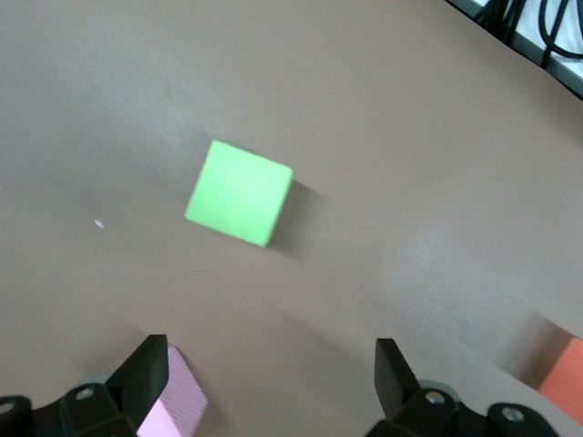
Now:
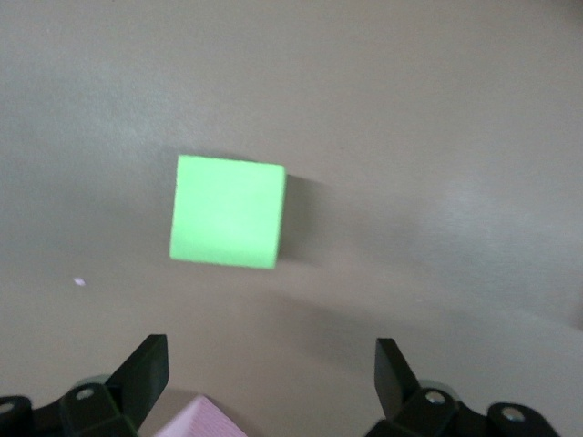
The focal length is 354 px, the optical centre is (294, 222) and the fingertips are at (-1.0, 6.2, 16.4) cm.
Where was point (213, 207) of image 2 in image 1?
[229, 185]
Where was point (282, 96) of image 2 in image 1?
[303, 115]
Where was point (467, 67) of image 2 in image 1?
[456, 130]
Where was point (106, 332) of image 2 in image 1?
[109, 272]
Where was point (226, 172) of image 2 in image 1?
[246, 161]
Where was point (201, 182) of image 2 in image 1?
[225, 165]
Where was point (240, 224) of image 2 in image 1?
[247, 204]
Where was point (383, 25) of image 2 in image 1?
[394, 77]
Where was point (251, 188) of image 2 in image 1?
[262, 179]
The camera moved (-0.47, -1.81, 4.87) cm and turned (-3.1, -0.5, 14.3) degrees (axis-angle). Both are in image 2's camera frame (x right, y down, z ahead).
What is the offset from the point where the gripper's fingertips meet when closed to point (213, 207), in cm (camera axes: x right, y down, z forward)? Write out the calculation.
Same point in image 1: (229, 185)
Lens distortion: small
Corrected for the turn = (229, 185) rotated by (3.1, 0.5, -14.3) degrees = (222, 183)
Parallax in y = 183 - 207 = -24 px
Pixels from centre = 183 - 222 = -39 px
Depth = (focal length * move down - pixels from centre * move ahead) / parallax = (354 * (-1.81) - (-39) * 4.87) / (-24) = (-640.74 - (-189.93)) / (-24) = -450.81 / (-24) = 18.8 cm
Right of the camera = (x - centre x) * depth / focal length = (213 - 294) * 18.8 / 354 = -4.3 cm
Down from the camera = (y - centre y) * depth / focal length = (207 - 222) * 18.8 / 354 = -0.8 cm
From the fingertips = (right, down, depth) - fingertips = (-4.3, -0.8, 18.8) - (-1.0, 6.2, 16.4) = (-3.3, -7.0, 2.4) cm
Between the fingers? no
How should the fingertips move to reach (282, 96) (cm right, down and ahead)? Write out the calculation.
Same point in image 1: (303, 115)
Lens distortion: small
Corrected for the turn = (303, 115) rotated by (3.1, 0.5, -14.3) degrees = (277, 95)
Parallax in x = 277 - 282 = -5 px, too small to triangulate
Estimated depth ≈ 25.0 cm
Right of the camera = (x - centre x) * depth / focal length = (282 - 294) * 25.0 / 354 = -0.8 cm
Down from the camera = (y - centre y) * depth / focal length = (96 - 222) * 25.0 / 354 = -8.9 cm
From the fingertips = (right, down, depth) - fingertips = (-0.8, -8.9, 25.0) - (-1.0, 6.2, 16.4) = (0.2, -15.1, 8.6) cm
Between the fingers? no
